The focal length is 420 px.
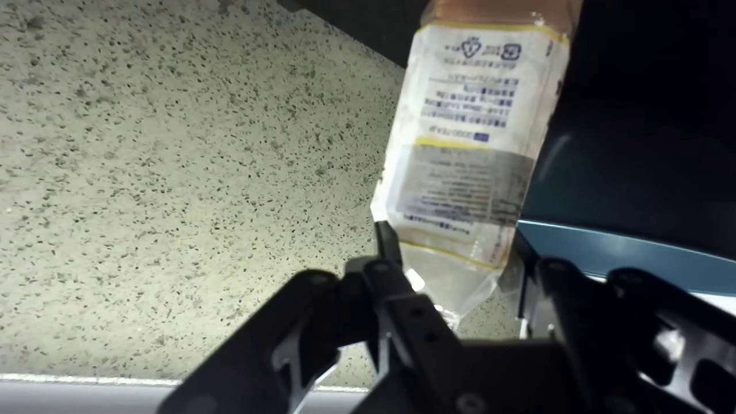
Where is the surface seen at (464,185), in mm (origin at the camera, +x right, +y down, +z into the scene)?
(33, -8, 146)

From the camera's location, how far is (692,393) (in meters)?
0.10

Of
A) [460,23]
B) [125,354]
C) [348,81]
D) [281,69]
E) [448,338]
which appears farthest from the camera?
[348,81]

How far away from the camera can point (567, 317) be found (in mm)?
96

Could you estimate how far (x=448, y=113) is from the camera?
0.483ft

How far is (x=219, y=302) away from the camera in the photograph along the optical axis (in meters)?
0.36

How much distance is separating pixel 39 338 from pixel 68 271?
4.7 centimetres

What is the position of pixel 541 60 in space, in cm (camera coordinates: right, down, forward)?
(5.6, -4.9, 13.9)

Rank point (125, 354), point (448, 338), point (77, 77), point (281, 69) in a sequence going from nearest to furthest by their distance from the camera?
point (448, 338), point (77, 77), point (125, 354), point (281, 69)

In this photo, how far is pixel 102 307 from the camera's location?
308 millimetres

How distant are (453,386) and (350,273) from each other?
0.205ft

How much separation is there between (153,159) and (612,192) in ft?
1.06

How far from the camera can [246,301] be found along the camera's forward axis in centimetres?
37.0

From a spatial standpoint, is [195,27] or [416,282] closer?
[416,282]

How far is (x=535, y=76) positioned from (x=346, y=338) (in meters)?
0.10

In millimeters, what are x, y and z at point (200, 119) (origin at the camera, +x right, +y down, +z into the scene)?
(-137, -71, 339)

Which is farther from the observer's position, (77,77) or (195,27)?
(195,27)

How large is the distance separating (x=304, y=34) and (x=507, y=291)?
320 mm

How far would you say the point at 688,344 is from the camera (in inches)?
3.99

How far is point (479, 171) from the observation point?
0.14 meters

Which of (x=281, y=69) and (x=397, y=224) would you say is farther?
(x=281, y=69)

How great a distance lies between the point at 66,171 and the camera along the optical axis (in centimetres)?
29.1

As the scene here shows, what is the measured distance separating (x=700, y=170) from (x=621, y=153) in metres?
0.05
